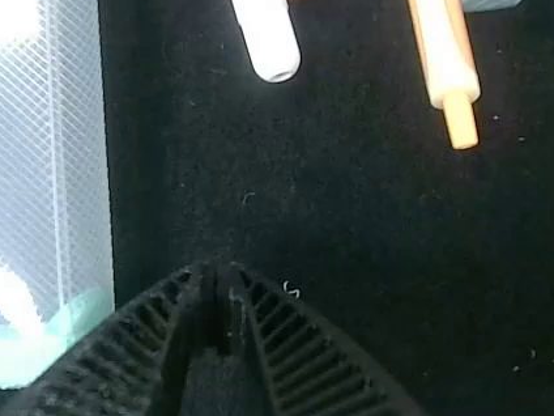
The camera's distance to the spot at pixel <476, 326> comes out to 14.4 centimetres.
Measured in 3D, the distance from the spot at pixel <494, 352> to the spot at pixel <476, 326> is 0.7 centimetres.
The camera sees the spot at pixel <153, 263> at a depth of 14.9 centimetres.
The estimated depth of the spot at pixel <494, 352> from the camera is 14.3 centimetres.
